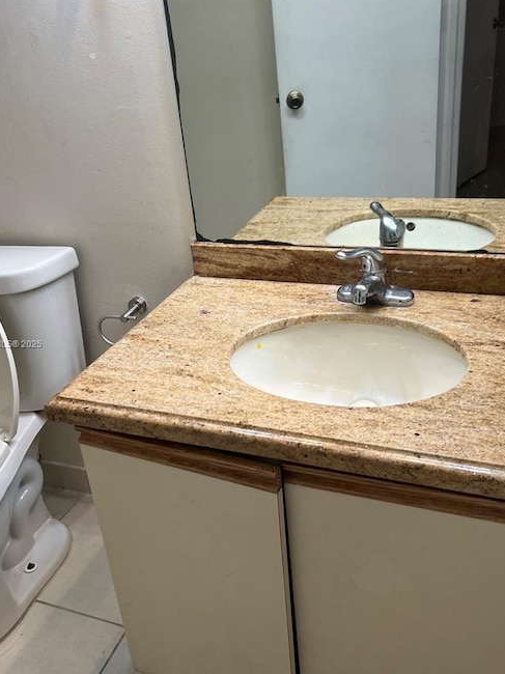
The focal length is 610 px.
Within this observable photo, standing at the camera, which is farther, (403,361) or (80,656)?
(80,656)

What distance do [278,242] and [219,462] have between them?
0.55 metres

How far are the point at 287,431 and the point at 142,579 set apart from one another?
462mm

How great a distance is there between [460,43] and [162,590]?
42.2 inches

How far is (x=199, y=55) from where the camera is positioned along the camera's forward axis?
3.99 feet

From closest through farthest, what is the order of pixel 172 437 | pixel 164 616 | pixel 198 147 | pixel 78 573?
pixel 172 437 < pixel 164 616 < pixel 198 147 < pixel 78 573

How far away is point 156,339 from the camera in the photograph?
108 centimetres

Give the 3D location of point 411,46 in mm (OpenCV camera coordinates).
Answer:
(278, -510, 1082)

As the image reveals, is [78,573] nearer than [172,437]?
No

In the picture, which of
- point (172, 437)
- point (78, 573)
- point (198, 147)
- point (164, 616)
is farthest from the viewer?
point (78, 573)

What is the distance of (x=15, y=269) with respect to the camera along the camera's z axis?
1367 millimetres

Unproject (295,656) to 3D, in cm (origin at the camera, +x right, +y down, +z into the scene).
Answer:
(7, 53, 100)

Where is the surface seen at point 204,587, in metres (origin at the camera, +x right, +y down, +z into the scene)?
(-0.08, 0.41, 1.00)

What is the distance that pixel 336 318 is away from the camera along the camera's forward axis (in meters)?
1.13

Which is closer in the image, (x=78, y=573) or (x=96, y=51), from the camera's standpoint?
(x=96, y=51)

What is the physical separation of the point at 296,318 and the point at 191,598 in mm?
523

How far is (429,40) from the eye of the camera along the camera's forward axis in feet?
3.52

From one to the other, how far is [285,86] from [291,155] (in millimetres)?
128

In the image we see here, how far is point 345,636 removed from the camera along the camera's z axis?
3.04 ft

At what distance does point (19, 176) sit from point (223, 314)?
0.67 metres

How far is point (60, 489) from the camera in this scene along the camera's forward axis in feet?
6.21

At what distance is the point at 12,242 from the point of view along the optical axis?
5.04 feet

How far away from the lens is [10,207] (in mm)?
1490
